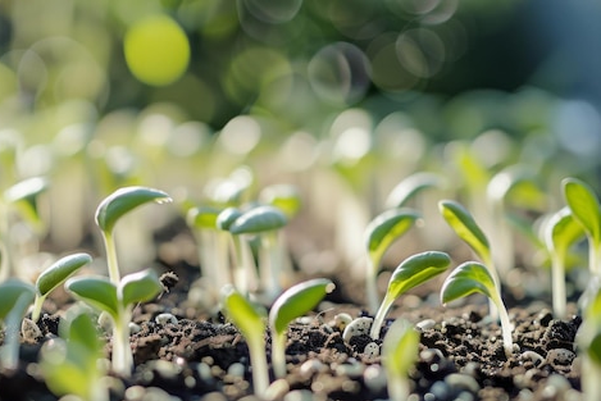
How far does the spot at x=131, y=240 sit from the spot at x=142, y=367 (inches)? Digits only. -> 8
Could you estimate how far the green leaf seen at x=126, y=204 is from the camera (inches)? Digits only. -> 16
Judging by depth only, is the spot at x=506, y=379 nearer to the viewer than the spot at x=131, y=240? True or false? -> true
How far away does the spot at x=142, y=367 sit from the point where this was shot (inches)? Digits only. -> 16
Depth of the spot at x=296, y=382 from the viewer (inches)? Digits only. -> 15
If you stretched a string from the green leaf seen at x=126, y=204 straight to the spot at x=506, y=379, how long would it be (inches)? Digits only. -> 5
